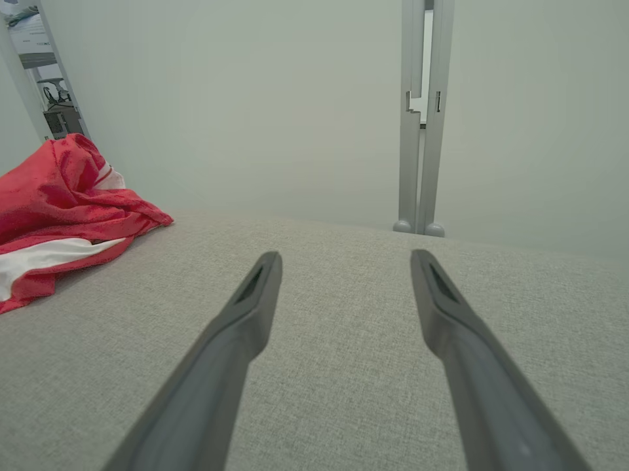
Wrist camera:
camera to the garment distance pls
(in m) 0.350
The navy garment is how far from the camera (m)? not found
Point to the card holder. card holder not found
